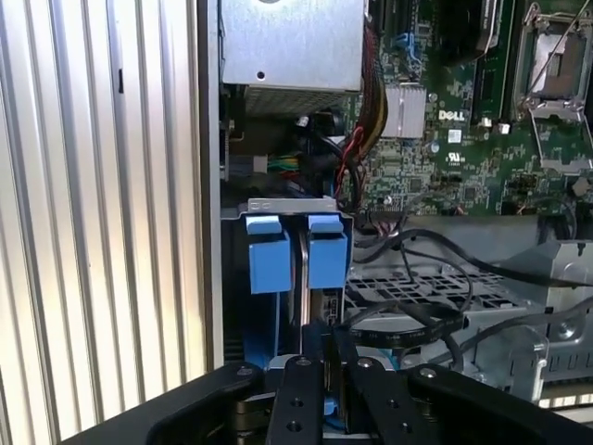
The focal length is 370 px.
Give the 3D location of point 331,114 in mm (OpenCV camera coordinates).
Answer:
(28, -90, 292)

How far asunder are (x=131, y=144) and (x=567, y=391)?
0.422 metres

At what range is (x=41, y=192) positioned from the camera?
28.9 centimetres

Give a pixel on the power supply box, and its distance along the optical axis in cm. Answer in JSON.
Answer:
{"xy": [292, 42], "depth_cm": 15.6}

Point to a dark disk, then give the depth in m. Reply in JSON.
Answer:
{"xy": [303, 279], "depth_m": 0.193}

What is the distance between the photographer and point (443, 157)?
339 millimetres

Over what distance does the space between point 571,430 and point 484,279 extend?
0.987 feet

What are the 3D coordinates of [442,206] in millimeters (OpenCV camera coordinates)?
(140, -20, 349)

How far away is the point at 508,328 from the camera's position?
0.257 m

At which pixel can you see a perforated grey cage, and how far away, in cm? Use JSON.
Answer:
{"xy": [417, 288], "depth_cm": 32.4}

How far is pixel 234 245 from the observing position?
185 mm

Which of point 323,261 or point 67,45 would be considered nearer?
point 323,261

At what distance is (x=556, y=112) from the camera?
1.122 ft

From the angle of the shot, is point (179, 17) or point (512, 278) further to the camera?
point (512, 278)

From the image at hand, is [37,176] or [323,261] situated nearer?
[323,261]

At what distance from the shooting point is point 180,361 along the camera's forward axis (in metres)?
0.340

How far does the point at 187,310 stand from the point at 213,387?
25.7 cm

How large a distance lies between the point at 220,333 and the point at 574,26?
41.0cm

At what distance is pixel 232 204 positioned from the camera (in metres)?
0.188

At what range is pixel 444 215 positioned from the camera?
35.0 centimetres
